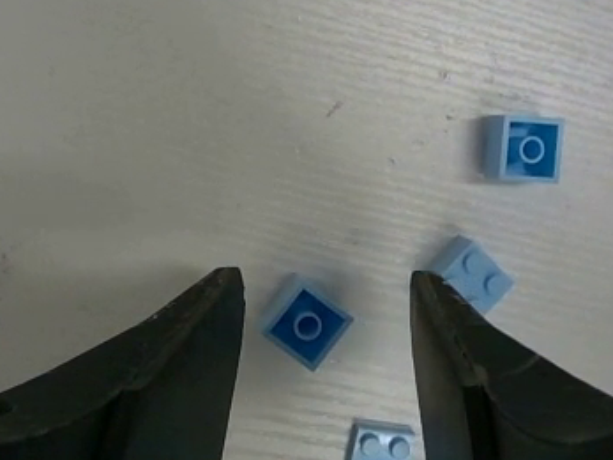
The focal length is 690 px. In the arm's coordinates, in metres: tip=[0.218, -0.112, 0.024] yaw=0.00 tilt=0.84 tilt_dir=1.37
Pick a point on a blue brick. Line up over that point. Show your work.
Blue brick: pixel (306, 324)
Spot straight below the gripper: (321, 271)
Offset right in the picture: about -0.005 m
Offset up in the picture: about -0.011 m
Picture right, in the arm's axes = (cos(yaw), sin(yaw)) = (cos(0.00), sin(0.00)) = (1.000, 0.000)
Picture up, in the arm's axes = (-sin(yaw), cos(yaw)) = (0.000, 1.000)
Move = offset right * picture right + offset up * picture up = -0.005 * (1.000, 0.000) + (-0.011) * (0.000, 1.000) = (-0.005, -0.011) m
Target = tip + move = (0.218, -0.112) + (-0.005, -0.011) = (0.213, -0.123) m
Length of the move = sqrt((-0.005)^2 + (-0.011)^2) = 0.012 m
Already lined up (within 0.02 m)? 0.012 < 0.02, so yes
